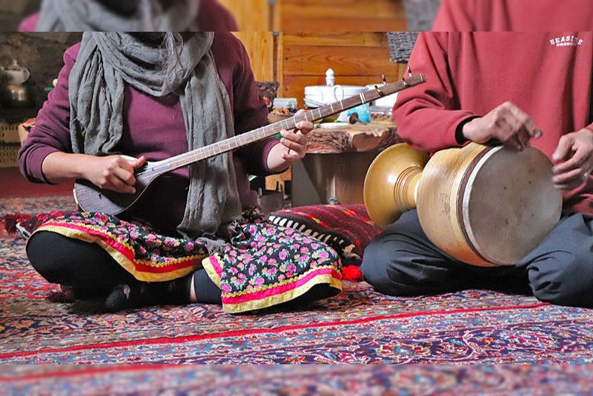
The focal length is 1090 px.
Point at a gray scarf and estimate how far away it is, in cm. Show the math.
Pixel: (159, 81)
Edge pixels: (87, 32), (239, 217)
Span in pixels = sqrt((239 - 87)^2 + (217 - 32)^2) = 239 px
Actual span ≈ 54.8 cm
Depth = focal length * actual span / span in pixels = 1090 * 54.8 / 239 = 249.9 cm
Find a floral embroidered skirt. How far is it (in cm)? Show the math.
Pixel: (233, 268)
Edge pixels: (35, 230), (340, 277)
Span in pixels = sqrt((340 - 35)^2 + (277 - 230)^2) = 309 px
Actual span ≈ 69.6 cm
Depth = focal length * actual span / span in pixels = 1090 * 69.6 / 309 = 245.5 cm
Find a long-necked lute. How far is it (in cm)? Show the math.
Pixel: (243, 139)
Edge pixels: (80, 204), (424, 77)
Span in pixels = sqrt((424 - 80)^2 + (204 - 77)^2) = 367 px
Actual span ≈ 82.5 cm
Depth = focal length * actual span / span in pixels = 1090 * 82.5 / 367 = 245.0 cm
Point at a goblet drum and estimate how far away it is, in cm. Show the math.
Pixel: (468, 199)
Edge pixels: (365, 181), (560, 214)
Span in pixels = sqrt((560 - 365)^2 + (214 - 181)^2) = 198 px
Actual span ≈ 44.6 cm
Depth = focal length * actual span / span in pixels = 1090 * 44.6 / 198 = 245.5 cm
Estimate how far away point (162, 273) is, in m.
2.485
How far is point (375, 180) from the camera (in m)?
2.799
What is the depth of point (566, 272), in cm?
243.7
